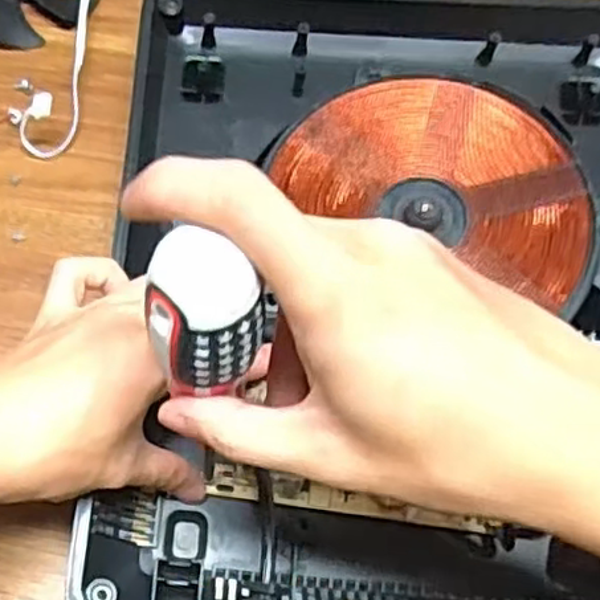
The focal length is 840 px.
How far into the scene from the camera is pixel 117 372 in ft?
1.049

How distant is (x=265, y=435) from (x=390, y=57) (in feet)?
1.013

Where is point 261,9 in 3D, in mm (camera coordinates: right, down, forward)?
(-23, -159, 490)

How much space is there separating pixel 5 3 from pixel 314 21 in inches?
7.38

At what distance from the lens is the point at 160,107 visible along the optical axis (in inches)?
18.21

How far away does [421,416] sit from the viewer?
23.2cm

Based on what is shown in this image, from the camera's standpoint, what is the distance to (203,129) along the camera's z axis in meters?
0.469

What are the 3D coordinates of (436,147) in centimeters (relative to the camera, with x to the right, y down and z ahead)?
(6.5, -7.3, 43.7)

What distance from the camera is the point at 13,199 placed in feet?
1.542

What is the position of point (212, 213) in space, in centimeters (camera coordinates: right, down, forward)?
(-2.3, -2.2, 21.9)

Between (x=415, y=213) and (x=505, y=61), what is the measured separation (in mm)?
145

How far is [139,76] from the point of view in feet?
1.455

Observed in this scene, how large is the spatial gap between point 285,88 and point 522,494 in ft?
1.017

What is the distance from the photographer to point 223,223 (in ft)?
0.719

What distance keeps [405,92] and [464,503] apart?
263 millimetres

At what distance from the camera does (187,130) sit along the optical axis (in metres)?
0.467

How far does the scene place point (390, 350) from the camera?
0.229 m

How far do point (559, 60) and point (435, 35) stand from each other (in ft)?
0.228
